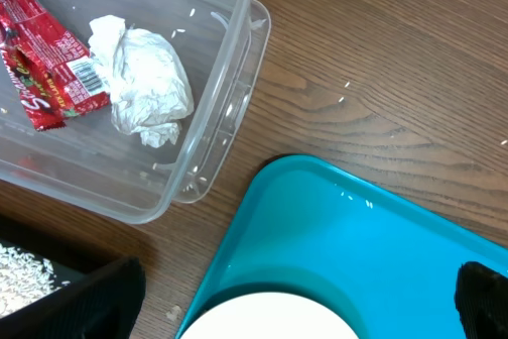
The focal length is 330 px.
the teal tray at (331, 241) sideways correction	Right 1 in
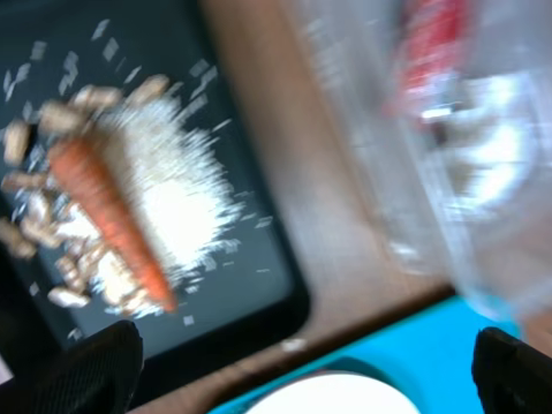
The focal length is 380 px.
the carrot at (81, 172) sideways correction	Left 5 in
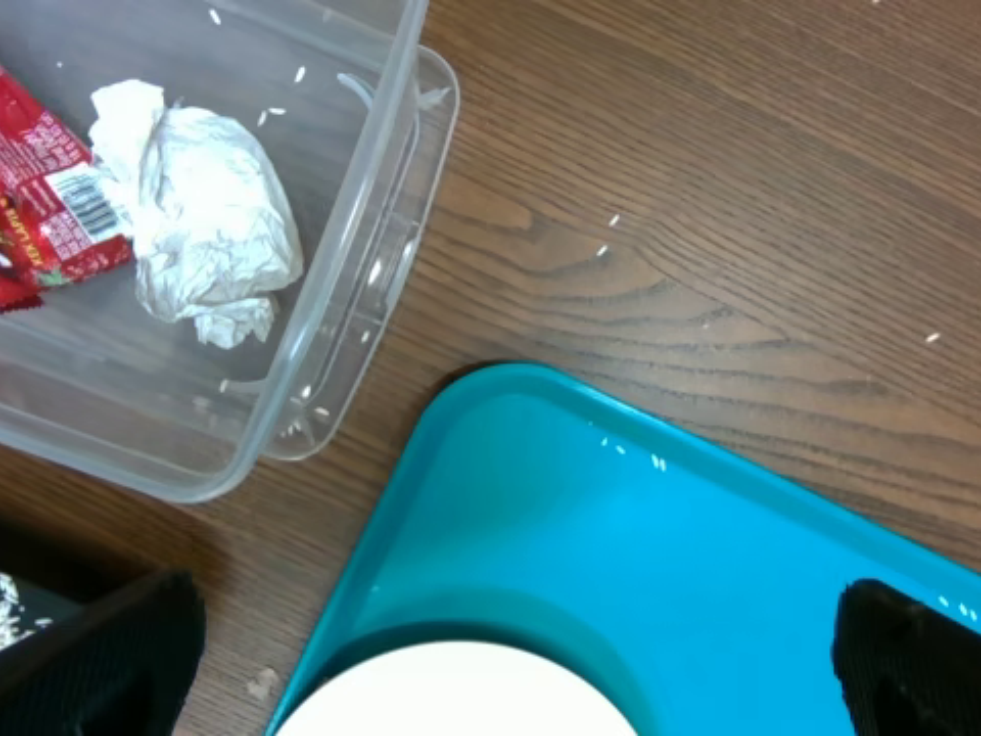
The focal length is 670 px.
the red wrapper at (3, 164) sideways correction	Left 7 in
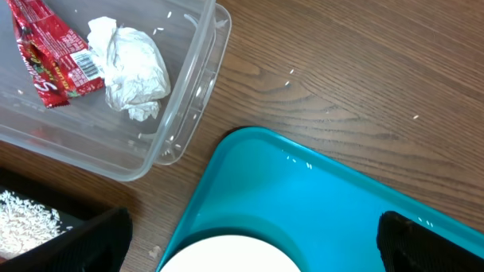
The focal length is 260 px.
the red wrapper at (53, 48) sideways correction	Left 7 in
